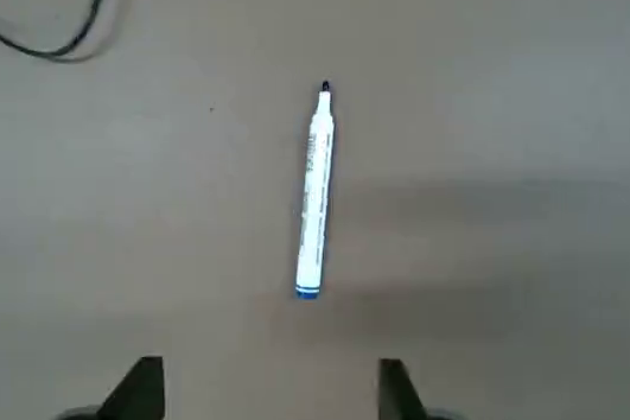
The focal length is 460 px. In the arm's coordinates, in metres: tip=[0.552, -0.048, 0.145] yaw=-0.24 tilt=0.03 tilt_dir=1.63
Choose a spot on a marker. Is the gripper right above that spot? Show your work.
Marker: pixel (323, 125)
Where the gripper would land: (291, 278)
Error right in the picture: about 0.021 m
Error up in the picture: about 0.099 m
Picture right, in the arm's axes = (cos(yaw), sin(yaw)) = (cos(-0.24), sin(-0.24)) = (0.971, -0.238)
Picture up, in the arm's axes = (-sin(yaw), cos(yaw)) = (0.238, 0.971)
Move = error right * picture right + error up * picture up = 0.021 * (0.971, -0.238) + 0.099 * (0.238, 0.971) = (0.044, 0.091) m
New position = tip + move = (0.552, -0.048) + (0.044, 0.091) = (0.596, 0.043) m
Distance to move = sqrt(0.044^2 + 0.091^2) = 0.101 m
Lined up (within 0.02 m)? 0.101 >= 0.02, so no
